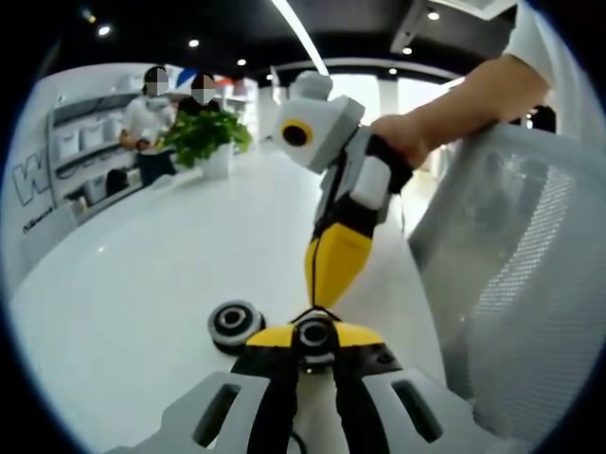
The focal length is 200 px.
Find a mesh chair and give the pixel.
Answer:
(530,265)

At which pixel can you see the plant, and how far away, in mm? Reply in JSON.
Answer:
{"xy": [200, 136], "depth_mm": 595}

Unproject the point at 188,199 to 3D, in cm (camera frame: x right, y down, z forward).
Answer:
(-34.7, -9.7, 50.1)

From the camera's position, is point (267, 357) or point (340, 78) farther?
point (340, 78)

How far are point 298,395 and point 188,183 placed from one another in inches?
33.31

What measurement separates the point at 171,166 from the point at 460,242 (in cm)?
150.4

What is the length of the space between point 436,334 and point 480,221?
12.7cm

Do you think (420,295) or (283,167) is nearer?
(420,295)

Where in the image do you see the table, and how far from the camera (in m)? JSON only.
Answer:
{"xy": [143, 274], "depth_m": 0.199}

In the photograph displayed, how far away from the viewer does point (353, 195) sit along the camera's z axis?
12.4cm

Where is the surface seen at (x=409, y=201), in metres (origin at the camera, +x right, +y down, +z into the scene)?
(1.344, -0.414, 2.457)

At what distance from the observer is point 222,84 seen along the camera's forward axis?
8.380ft

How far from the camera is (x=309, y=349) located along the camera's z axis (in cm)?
10.8

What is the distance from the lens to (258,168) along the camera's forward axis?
809 mm

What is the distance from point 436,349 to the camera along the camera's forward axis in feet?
0.358

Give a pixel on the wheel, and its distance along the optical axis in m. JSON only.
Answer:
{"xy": [314, 329], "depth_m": 0.121}

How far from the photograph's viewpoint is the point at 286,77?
409.1 cm

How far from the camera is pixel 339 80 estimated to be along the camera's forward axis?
3.914m

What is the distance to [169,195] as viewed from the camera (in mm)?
584

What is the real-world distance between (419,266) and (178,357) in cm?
27.9

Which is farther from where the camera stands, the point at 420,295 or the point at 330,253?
the point at 420,295
